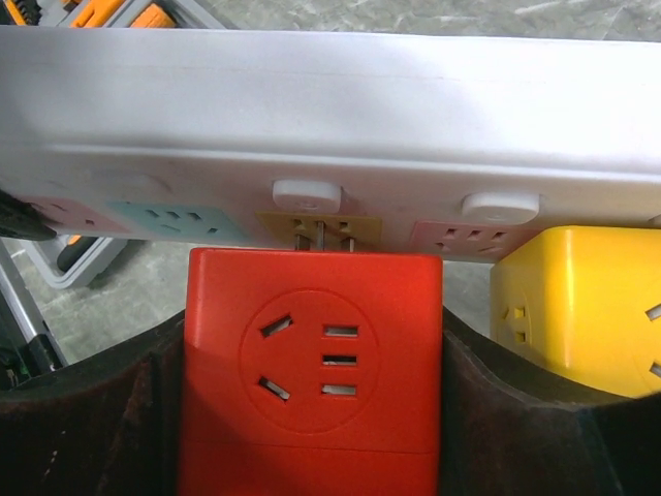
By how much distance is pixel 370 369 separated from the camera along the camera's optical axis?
0.084 metres

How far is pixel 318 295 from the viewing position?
93mm

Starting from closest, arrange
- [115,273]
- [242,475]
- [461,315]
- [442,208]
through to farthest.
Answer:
[242,475] → [442,208] → [461,315] → [115,273]

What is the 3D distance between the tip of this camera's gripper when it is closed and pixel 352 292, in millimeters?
58

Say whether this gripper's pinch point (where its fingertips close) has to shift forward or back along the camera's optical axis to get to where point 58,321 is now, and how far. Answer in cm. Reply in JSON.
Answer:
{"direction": "forward", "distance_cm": 16.7}

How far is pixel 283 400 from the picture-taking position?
9.2 cm

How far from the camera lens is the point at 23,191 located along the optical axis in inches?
4.44

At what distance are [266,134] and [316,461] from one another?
6.4cm

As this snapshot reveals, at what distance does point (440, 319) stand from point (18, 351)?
32.7cm

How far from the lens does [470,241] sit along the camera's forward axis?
0.381 feet

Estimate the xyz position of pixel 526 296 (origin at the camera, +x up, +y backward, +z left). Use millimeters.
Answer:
(-12, -107, -47)

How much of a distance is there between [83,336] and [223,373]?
0.274m

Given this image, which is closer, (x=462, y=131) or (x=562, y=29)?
(x=462, y=131)

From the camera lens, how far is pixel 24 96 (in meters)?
0.088

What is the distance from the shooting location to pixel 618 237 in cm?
9.3

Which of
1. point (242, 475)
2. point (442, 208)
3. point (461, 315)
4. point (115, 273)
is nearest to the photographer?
point (242, 475)

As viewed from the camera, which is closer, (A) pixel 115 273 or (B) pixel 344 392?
(B) pixel 344 392

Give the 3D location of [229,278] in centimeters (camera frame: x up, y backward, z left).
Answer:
(-0.6, -9.6, 2.1)

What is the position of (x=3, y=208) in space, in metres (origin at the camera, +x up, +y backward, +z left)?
(0.011, -0.121, 0.088)

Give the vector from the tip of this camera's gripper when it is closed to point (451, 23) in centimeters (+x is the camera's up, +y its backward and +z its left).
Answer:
(15.7, -12.4, -7.8)

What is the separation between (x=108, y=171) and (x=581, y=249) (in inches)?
3.97

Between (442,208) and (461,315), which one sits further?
(461,315)

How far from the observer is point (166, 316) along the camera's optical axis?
29.2 centimetres

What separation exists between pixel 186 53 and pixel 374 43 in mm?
36

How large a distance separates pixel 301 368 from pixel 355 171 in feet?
0.134

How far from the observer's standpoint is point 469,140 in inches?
3.16

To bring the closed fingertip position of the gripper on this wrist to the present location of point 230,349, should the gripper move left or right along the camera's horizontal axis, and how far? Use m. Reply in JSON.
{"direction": "left", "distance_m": 0.018}
